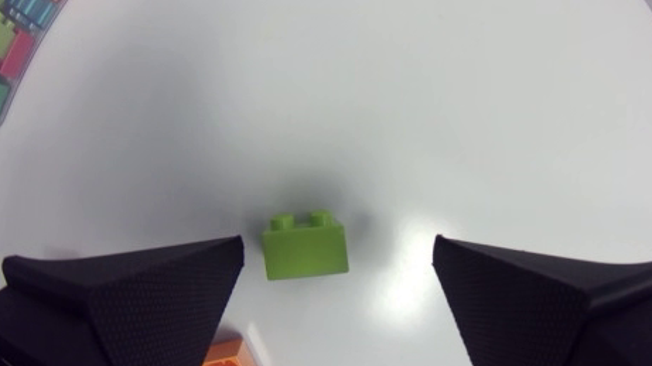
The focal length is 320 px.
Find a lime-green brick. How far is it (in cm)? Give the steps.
Location: (306, 245)
Opposite edges: (263, 249), (345, 240)
Size in pixels = sqrt((345 - 263)**2 + (249 - 240)**2) = 82 px
Physical size ~ 3.1 cm
Distance from the camera = focal length * physical size / size in pixels = 320 * 3.1 / 82 = 12.1 cm
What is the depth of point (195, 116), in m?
0.146
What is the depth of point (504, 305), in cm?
6.2
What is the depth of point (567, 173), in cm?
16.9
